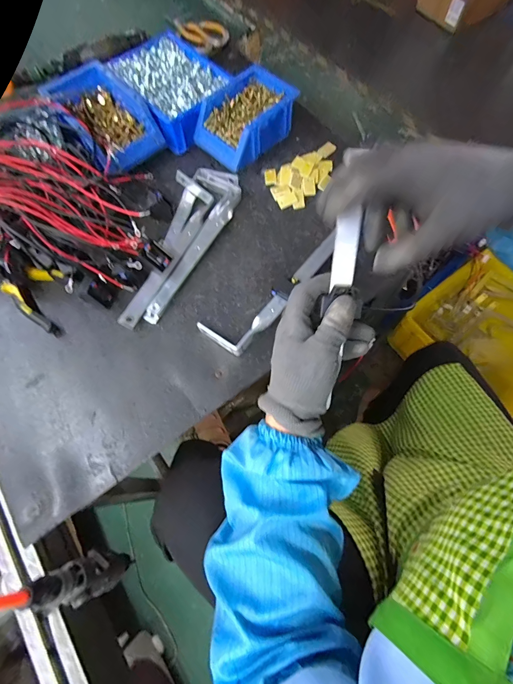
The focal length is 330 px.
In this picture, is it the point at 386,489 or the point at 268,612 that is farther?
the point at 386,489

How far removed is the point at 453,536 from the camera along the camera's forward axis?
24.9 cm

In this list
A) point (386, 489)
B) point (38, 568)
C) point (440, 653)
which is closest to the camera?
point (440, 653)

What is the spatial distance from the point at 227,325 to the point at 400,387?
84.0 centimetres

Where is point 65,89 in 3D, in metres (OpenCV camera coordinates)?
(-0.316, -0.418, 0.543)

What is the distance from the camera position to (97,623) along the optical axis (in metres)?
0.384

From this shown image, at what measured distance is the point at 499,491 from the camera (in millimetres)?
253

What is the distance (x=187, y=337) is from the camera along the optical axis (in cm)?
45.2

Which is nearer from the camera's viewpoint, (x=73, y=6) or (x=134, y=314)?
(x=134, y=314)

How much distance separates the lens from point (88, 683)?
327mm

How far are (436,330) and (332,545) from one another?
3.748 ft

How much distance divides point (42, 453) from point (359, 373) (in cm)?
104.4

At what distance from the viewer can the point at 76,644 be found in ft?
1.124

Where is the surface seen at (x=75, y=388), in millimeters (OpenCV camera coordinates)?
(-237, 61, 428)

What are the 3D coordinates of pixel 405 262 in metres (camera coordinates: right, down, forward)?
(0.125, -0.067, 0.276)

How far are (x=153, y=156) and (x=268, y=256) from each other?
0.973 ft

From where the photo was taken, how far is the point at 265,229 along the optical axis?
0.512 metres

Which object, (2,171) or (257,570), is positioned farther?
(2,171)

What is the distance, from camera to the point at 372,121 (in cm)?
176.3

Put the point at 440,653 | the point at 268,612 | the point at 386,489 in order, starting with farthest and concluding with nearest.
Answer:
the point at 386,489 > the point at 268,612 > the point at 440,653

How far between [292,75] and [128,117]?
1835 mm

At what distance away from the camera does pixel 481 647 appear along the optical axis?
173 millimetres

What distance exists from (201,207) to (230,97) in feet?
0.630
